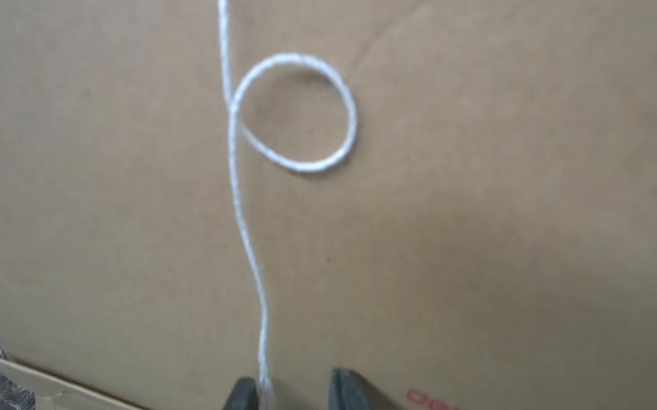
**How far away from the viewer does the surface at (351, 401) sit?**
8.3 centimetres.

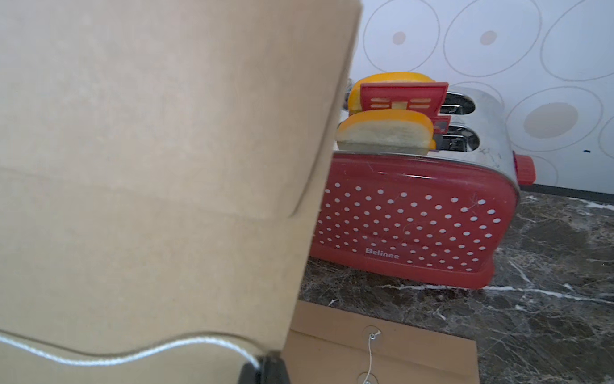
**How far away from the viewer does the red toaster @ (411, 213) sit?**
36.2 centimetres.

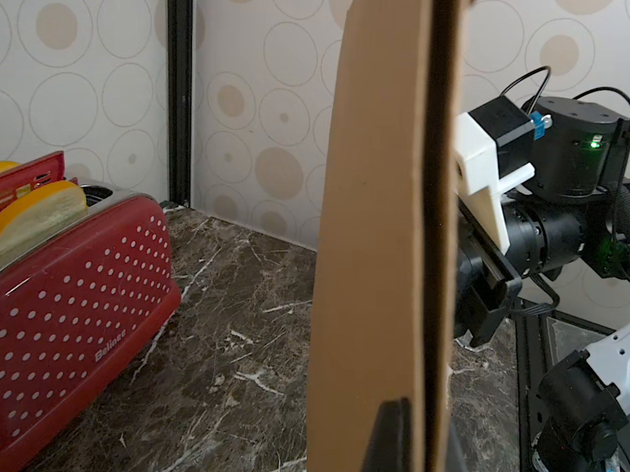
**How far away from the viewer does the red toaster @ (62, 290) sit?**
47.3 centimetres.

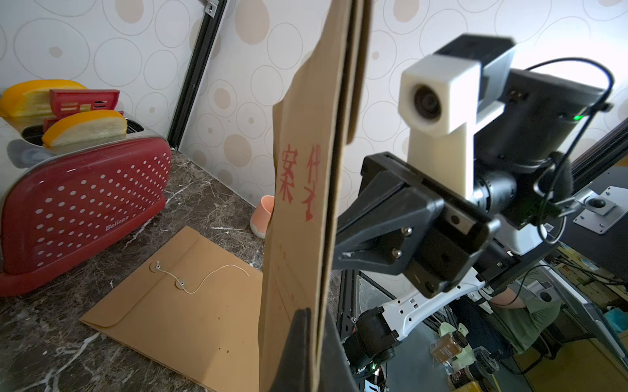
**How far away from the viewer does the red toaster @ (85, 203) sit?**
30.9 centimetres.

